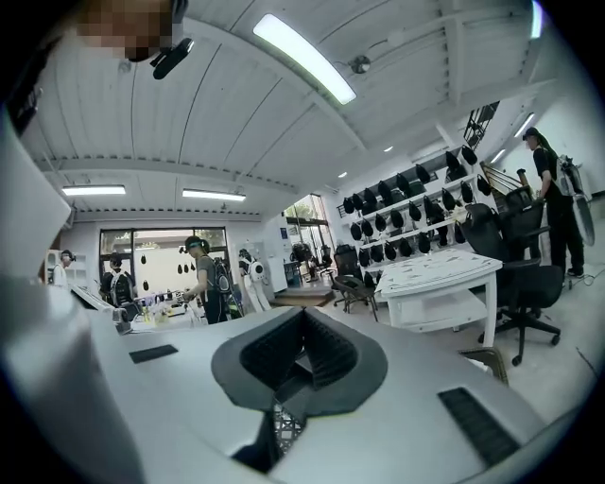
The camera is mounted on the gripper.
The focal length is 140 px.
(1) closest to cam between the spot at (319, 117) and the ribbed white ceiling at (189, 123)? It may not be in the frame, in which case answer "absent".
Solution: The ribbed white ceiling at (189, 123).
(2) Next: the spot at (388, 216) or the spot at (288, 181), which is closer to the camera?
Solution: The spot at (388, 216).
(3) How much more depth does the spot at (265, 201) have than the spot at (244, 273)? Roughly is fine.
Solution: 4 ft.
